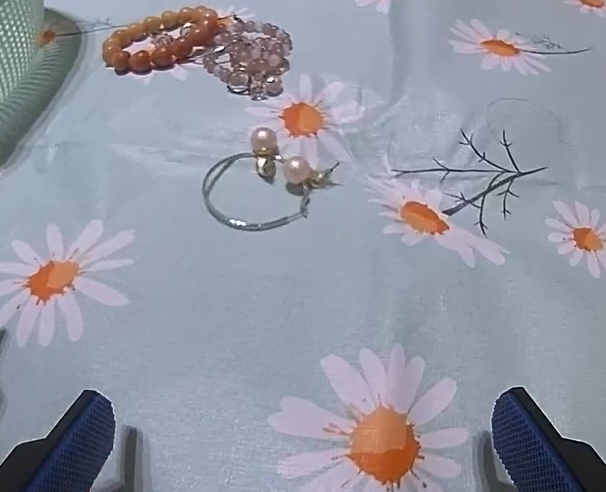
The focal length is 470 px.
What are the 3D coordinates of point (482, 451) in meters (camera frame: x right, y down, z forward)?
(0.054, 0.061, 0.123)

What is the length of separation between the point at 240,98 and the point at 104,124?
7.0 centimetres

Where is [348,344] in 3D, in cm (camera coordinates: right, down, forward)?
(1.4, 3.1, 14.6)

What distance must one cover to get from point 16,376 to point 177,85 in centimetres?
16.3

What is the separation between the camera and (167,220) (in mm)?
181

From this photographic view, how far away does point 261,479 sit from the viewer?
4.68 inches

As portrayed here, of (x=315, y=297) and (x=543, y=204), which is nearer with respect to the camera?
(x=315, y=297)

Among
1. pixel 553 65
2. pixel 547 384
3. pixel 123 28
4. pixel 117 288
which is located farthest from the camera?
pixel 123 28

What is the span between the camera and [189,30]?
25.9 cm

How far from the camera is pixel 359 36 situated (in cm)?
25.1

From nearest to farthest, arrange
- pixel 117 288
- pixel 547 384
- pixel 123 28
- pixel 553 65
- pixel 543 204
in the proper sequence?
pixel 547 384 → pixel 117 288 → pixel 543 204 → pixel 553 65 → pixel 123 28

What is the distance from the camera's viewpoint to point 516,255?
0.170 meters

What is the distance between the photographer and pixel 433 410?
131 mm

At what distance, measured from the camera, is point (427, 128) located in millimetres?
207

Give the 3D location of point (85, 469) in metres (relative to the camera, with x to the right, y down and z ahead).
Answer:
(-0.049, 0.050, 0.090)

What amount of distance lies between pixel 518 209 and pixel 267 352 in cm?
12.1

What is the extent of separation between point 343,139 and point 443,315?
0.309ft

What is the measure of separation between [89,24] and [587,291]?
0.334m

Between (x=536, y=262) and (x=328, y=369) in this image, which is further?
(x=536, y=262)

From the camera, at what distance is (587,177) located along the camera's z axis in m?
0.189

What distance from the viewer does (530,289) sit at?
15.9 centimetres

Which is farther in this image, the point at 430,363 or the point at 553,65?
the point at 553,65

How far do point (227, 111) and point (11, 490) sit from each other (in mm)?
190
